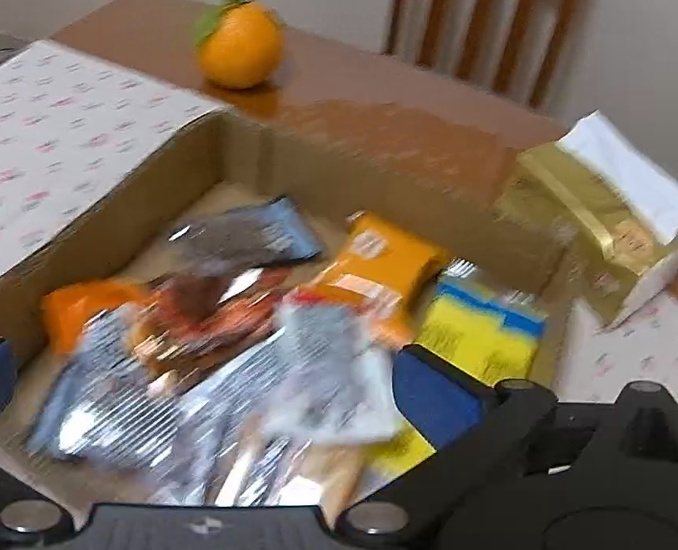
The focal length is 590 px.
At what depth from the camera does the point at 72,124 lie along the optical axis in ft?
1.467

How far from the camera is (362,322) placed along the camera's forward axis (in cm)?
31.0

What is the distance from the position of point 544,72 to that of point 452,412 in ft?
3.569

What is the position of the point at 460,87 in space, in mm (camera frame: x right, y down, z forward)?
(130, -185, 571)

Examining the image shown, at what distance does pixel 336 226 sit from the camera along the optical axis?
395mm

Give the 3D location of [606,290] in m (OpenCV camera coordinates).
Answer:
(0.185, 0.014, 0.373)

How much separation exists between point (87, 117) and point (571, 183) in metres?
0.394

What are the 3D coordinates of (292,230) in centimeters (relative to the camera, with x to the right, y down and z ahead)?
(-3.0, -2.8, 37.1)

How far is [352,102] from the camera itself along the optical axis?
523 millimetres

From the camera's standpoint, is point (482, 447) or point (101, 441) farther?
point (101, 441)

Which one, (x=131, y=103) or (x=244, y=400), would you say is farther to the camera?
(x=131, y=103)

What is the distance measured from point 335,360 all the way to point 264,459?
5.8cm

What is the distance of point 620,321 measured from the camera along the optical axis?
0.389m

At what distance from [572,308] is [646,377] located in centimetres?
12.7

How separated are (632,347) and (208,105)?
1.298ft

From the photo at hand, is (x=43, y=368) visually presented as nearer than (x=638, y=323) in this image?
Yes

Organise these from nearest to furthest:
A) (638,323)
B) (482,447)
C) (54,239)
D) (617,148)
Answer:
(482,447)
(54,239)
(638,323)
(617,148)

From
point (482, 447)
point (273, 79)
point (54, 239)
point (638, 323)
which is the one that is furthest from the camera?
point (273, 79)

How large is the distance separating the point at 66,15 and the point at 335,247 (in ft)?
5.555

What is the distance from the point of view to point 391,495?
6.7 centimetres

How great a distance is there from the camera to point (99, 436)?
0.816ft

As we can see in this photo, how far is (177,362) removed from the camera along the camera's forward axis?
287mm

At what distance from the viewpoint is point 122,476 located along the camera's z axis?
24.5cm
